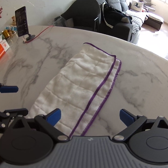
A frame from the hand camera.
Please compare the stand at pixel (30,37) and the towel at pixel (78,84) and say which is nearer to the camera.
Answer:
It's the towel.
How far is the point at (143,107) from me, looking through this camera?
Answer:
About 193 millimetres from the camera.
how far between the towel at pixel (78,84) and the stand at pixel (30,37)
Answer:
It comes to 452 millimetres.
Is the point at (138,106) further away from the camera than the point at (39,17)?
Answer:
no
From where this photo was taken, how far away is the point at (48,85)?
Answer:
Around 222 millimetres.
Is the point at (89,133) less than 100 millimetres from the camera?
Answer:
no
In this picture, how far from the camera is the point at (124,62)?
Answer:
Somewhere near 276 millimetres.
